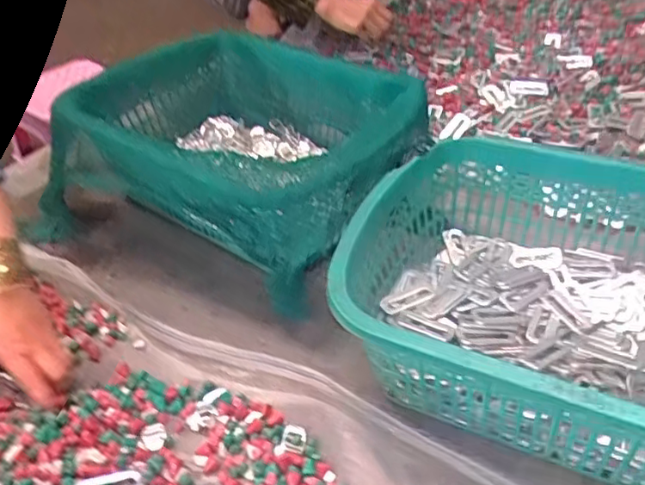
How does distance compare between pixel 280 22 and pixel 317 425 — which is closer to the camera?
pixel 317 425

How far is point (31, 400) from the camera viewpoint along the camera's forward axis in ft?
1.985

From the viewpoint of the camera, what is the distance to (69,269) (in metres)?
0.751

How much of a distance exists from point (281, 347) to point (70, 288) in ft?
0.895

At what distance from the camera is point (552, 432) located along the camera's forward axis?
0.546 m

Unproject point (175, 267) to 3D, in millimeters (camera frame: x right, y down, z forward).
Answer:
(-198, 34, 825)

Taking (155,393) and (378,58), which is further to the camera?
(378,58)

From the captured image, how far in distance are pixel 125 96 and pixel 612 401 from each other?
822 millimetres

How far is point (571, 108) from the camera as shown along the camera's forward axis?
1054 mm

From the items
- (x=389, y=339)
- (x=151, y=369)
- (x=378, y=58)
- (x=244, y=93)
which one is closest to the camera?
(x=389, y=339)

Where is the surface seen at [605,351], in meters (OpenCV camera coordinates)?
(0.284, 0.110, 0.610)

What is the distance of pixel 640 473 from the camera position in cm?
51.9

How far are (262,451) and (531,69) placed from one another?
85.6cm

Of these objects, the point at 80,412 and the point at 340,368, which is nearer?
the point at 80,412

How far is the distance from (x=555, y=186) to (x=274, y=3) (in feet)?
2.177

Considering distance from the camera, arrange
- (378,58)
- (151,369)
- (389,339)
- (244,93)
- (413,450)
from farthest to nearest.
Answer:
1. (378,58)
2. (244,93)
3. (151,369)
4. (413,450)
5. (389,339)

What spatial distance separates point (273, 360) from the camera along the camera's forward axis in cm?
66.6

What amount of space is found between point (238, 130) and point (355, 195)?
289mm

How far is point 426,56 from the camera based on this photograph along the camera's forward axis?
1.121 meters

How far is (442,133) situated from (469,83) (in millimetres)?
139

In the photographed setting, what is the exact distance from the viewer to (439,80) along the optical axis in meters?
1.130

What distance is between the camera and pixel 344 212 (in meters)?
0.720

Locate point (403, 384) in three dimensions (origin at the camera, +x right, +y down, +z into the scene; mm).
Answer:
(79, 138, 590)
